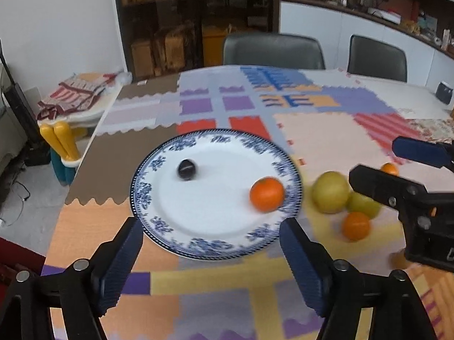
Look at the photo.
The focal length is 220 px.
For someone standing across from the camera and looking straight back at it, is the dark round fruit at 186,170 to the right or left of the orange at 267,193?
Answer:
Right
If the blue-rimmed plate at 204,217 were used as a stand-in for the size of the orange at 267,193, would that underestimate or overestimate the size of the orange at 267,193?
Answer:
Overestimate
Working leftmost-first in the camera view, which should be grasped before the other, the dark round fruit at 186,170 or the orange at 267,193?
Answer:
The dark round fruit
